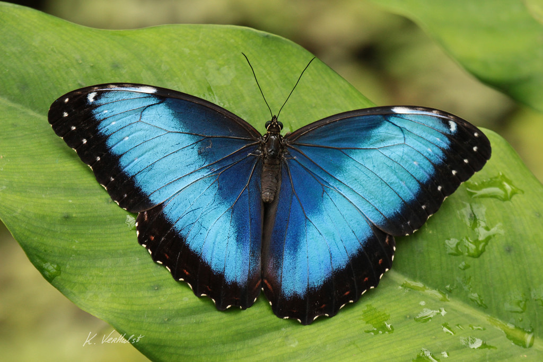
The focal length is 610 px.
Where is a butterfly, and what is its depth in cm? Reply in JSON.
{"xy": [270, 188], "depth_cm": 16.9}
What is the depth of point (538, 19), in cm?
17.7
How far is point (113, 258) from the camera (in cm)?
16.4
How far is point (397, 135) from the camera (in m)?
0.164
